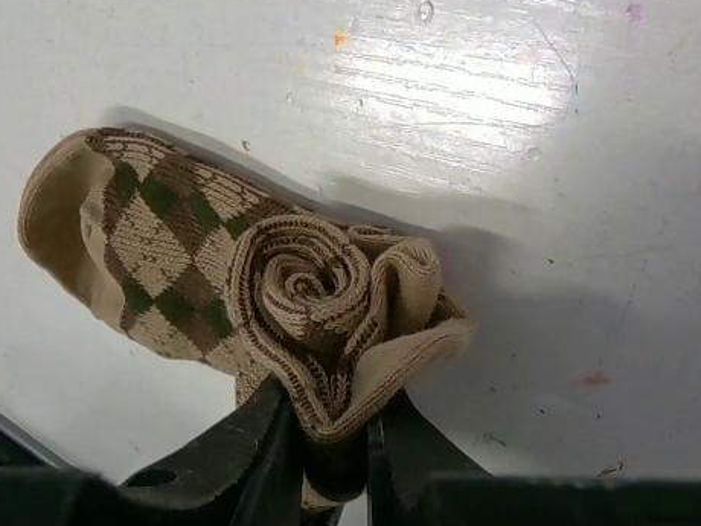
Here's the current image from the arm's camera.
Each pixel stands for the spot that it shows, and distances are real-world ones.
Length of the straight line joining the spot at pixel (273, 409) and the spot at pixel (284, 410)? About 0.2 centimetres.
Tell which is farther away: the spot at pixel (273, 409) or the spot at pixel (296, 279). the spot at pixel (296, 279)
What's the z-distance of the spot at pixel (195, 470) from the camera? About 7.6 centimetres from the camera.
Need depth of the spot at pixel (284, 410) from the camera. Roughly 10.3 centimetres from the viewpoint.
